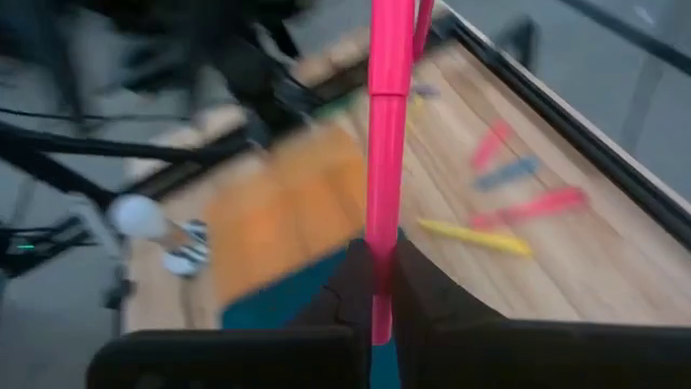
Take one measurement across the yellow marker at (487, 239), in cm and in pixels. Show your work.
Actual size ~ 13.8 cm
Edge pixels: (418, 223), (530, 249)
Size in the image = sqrt((530 - 418)**2 + (249 - 223)**2) = 115 px
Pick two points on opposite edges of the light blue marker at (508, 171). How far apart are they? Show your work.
Actual size ~ 8.7 cm
Edge pixels: (475, 183), (538, 161)
Size in the image = sqrt((538 - 475)**2 + (183 - 161)**2) = 67 px
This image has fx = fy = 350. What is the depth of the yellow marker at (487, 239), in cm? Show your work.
Distance from the camera = focal length * actual size / size in the image = 350 * 13.8 / 115 = 42.0 cm
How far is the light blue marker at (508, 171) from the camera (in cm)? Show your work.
Distance from the camera = focal length * actual size / size in the image = 350 * 8.7 / 67 = 45.4 cm
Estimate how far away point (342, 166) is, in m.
0.573
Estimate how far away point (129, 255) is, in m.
0.645
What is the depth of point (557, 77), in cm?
151.4
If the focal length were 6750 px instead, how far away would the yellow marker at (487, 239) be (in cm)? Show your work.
Distance from the camera = focal length * actual size / size in the image = 6750 * 13.8 / 115 = 810.0 cm
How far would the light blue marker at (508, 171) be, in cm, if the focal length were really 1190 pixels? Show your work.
Distance from the camera = focal length * actual size / size in the image = 1190 * 8.7 / 67 = 154.5 cm
